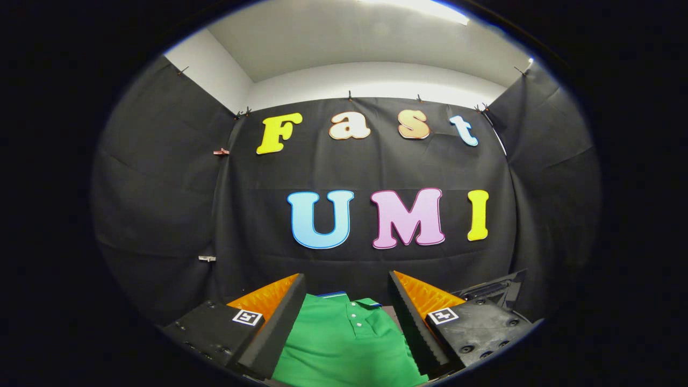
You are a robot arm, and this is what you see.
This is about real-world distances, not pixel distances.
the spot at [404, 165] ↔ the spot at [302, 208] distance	22 inches
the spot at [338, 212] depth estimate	32 inches
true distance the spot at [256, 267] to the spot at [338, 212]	22 inches
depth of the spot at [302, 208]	32 inches
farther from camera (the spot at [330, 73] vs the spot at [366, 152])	the spot at [330, 73]
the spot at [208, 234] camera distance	28 inches
